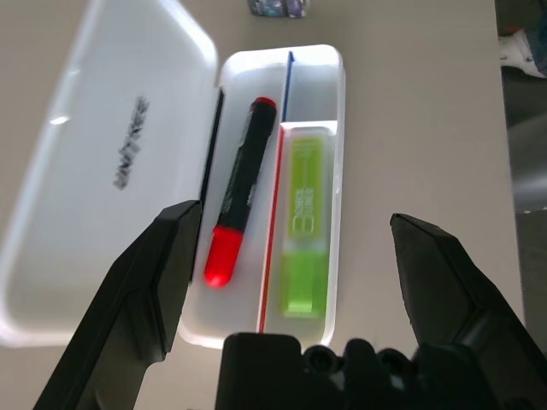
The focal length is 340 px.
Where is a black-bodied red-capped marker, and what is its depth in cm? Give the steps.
Location: (228, 231)
Opposite edges: (214, 286), (265, 97)
Apparent size = √((265 − 214)² + (286 − 97)²) = 196 px
Physical size ≈ 12.7 cm
Depth = focal length × physical size ÷ apparent size = 340 × 12.7 ÷ 196 = 22.0 cm
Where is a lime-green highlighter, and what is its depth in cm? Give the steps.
Location: (304, 258)
Opposite edges: (302, 317), (309, 135)
Apparent size = √((309 − 302)² + (317 − 135)²) = 182 px
Physical size ≈ 10.9 cm
Depth = focal length × physical size ÷ apparent size = 340 × 10.9 ÷ 182 = 20.4 cm
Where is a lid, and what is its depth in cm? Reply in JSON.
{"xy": [120, 155], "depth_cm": 17.3}
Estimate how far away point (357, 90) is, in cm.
23.4
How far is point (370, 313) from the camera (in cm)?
18.1
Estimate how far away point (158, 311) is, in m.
0.083
